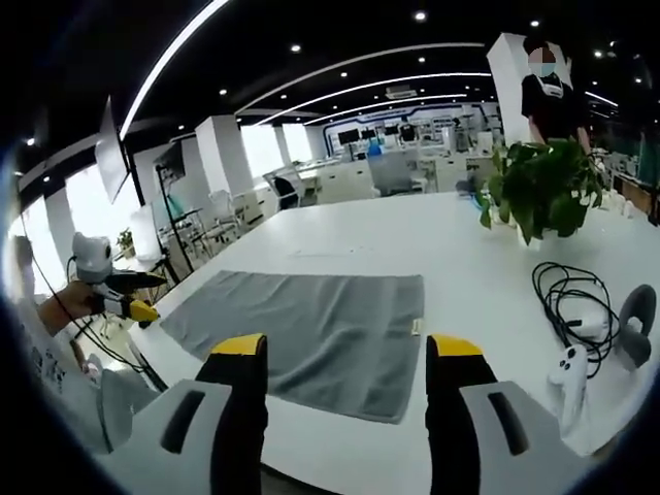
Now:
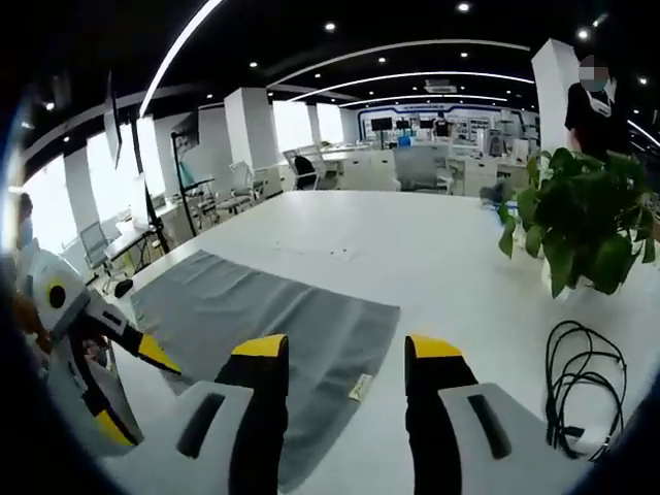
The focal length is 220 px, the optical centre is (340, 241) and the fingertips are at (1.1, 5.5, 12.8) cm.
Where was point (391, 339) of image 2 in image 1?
[424, 294]
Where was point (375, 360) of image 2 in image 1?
[419, 308]
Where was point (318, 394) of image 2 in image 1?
[388, 339]
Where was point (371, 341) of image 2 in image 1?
[411, 299]
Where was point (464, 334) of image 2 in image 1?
[472, 283]
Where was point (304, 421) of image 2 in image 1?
[387, 358]
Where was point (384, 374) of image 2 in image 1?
[428, 315]
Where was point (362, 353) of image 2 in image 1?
[408, 307]
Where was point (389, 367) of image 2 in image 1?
[430, 310]
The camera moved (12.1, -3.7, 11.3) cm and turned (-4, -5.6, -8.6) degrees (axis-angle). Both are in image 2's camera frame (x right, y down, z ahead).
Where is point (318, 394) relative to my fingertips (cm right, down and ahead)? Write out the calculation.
Match in image 1: (388, 339)
Lens distortion: too large to triangulate
Depth by eye ≈ 22.8 cm
Right of the camera ≈ -2.9 cm
Down from the camera ≈ 19.5 cm
Offset = (right, down, depth) − fingertips = (-2.9, 19.5, 22.8) − (1.1, 5.5, 12.8) = (-4.0, 14.0, 10.0) cm
Between the fingers? no
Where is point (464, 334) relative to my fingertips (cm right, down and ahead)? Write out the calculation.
Match in image 1: (472, 283)
Lens distortion: too large to triangulate
Depth by eye ≈ 27.5 cm
Right of the camera ≈ 19.0 cm
Down from the camera ≈ 14.4 cm
Offset = (right, down, depth) − fingertips = (19.0, 14.4, 27.5) − (1.1, 5.5, 12.8) = (17.9, 8.9, 14.7) cm
Between the fingers? no
